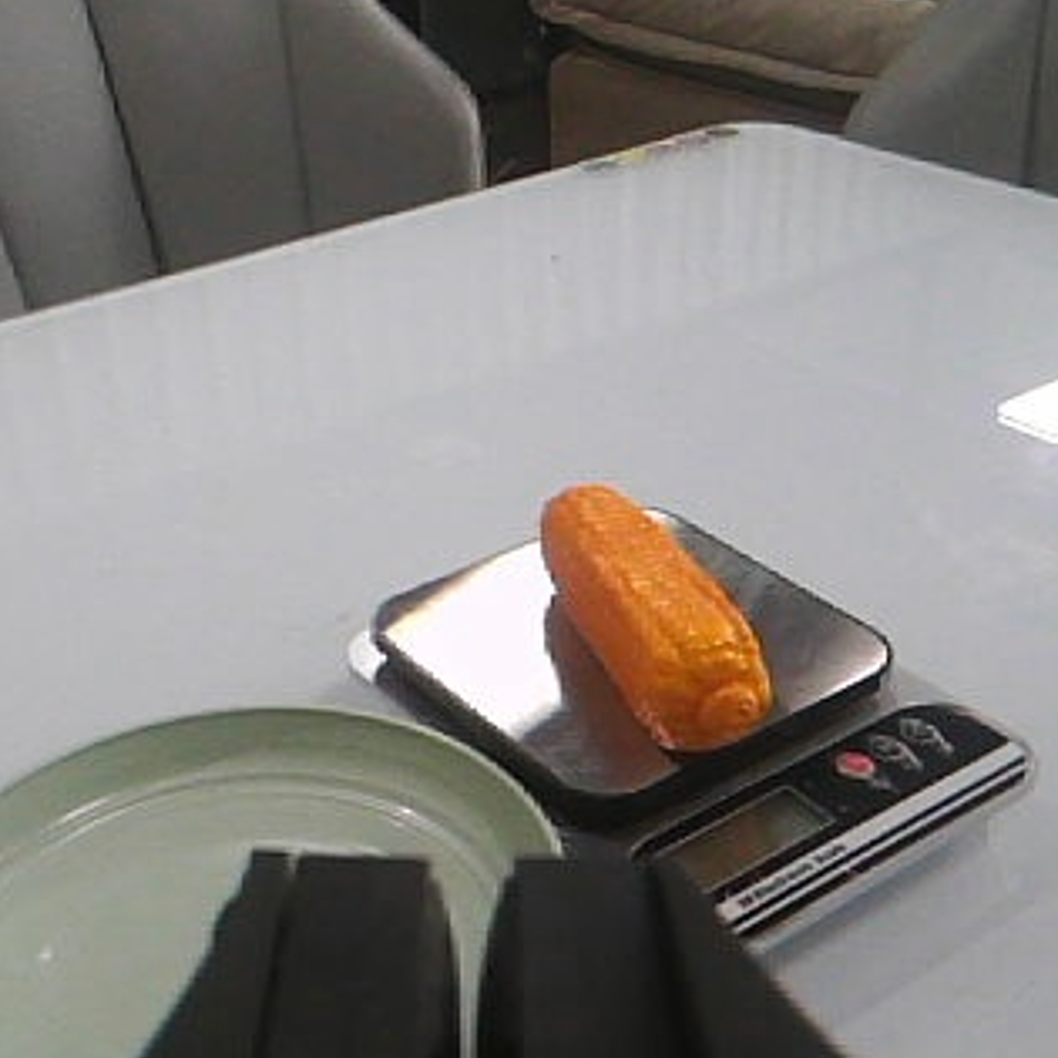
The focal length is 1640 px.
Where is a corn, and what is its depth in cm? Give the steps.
Position in the image: (666, 633)
Endpoints: (596, 652), (709, 574)
Size in the image = √((709 - 596)² + (652 - 574)²) = 137 px
Real size ≈ 4.3 cm
Distance from the camera = focal length · real size / size in the image = 1640 · 4.3 / 137 = 51.5 cm
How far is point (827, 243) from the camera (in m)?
0.983
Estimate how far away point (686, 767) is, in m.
0.501
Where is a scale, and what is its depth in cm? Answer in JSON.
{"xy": [854, 777], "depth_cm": 51.4}
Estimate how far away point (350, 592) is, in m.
0.666
